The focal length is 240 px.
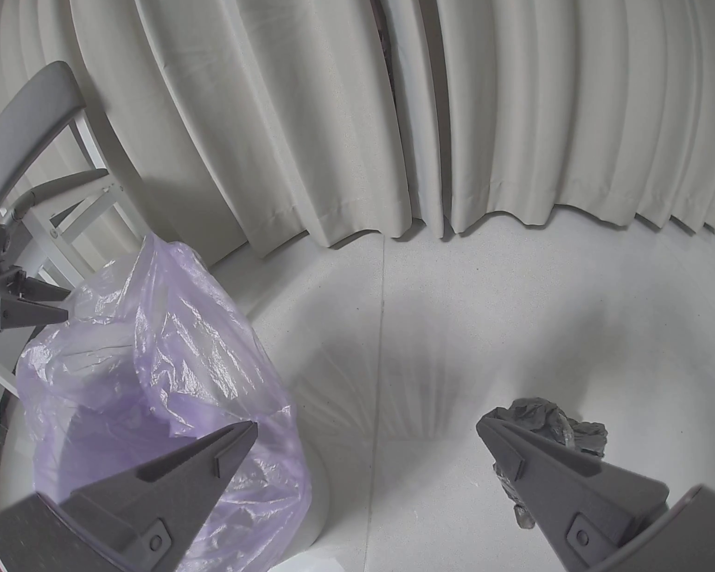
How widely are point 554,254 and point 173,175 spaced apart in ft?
3.085

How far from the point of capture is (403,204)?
49.8 centimetres

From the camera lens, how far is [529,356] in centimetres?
30.0

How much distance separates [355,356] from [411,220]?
33.0 centimetres

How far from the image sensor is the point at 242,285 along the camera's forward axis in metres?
0.610

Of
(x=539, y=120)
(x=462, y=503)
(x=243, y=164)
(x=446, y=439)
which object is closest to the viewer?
(x=462, y=503)

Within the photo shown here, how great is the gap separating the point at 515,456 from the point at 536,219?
1.865 ft

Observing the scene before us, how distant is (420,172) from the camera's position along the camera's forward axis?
44.9 cm

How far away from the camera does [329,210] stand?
0.538m

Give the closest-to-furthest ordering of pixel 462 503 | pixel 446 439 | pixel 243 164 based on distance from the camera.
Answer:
1. pixel 462 503
2. pixel 446 439
3. pixel 243 164

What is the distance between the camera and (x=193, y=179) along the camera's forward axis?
555mm

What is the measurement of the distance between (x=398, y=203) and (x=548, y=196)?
1.098ft

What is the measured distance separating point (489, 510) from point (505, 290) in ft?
1.154

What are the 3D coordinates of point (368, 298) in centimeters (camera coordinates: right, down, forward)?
(2.2, 2.5, 46.6)

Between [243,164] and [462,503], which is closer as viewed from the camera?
[462,503]

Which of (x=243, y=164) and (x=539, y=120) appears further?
(x=243, y=164)

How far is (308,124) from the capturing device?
0.417 meters

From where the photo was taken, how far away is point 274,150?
20.70 inches

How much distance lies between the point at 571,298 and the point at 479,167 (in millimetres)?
308

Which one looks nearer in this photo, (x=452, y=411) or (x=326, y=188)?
(x=452, y=411)

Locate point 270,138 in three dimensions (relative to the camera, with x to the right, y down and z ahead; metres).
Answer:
(-0.206, -0.349, 0.507)

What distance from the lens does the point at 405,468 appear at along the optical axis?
24.5 cm

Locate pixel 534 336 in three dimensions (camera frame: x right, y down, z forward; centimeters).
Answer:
(28.1, 7.5, 32.0)
